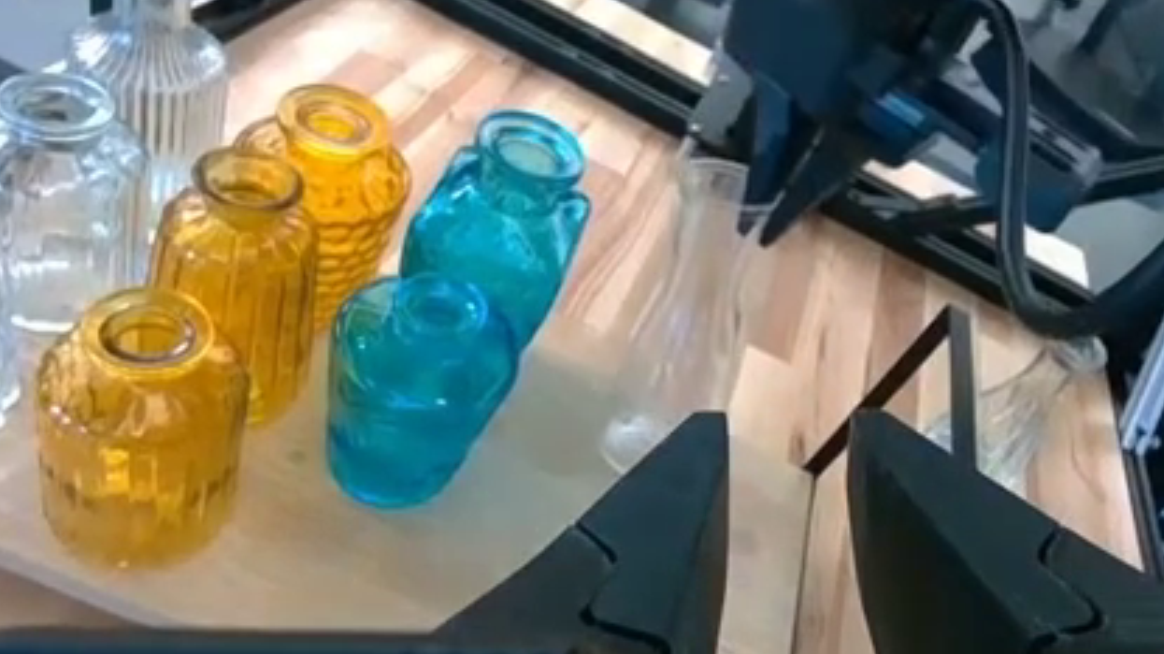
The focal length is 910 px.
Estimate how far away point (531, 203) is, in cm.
36.8
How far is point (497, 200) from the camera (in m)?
0.368
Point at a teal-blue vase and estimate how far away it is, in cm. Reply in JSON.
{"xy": [497, 228], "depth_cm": 37.0}
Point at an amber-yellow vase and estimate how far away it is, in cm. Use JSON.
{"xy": [141, 377], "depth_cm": 27.0}
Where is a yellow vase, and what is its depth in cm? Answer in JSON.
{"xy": [237, 259], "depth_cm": 31.6}
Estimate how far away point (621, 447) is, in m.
0.451
